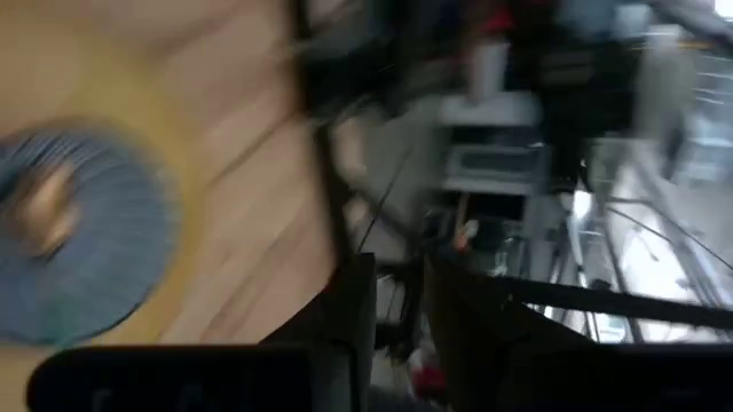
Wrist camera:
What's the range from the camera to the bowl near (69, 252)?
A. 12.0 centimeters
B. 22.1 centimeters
B
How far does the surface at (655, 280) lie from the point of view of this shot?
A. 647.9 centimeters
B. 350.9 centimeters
B
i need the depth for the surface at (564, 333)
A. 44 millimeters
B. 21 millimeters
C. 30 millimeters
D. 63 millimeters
D
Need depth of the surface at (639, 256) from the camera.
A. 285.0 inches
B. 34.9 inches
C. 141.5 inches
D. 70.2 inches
C
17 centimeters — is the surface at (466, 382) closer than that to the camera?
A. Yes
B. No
A
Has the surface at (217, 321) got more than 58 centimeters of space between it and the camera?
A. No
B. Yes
A
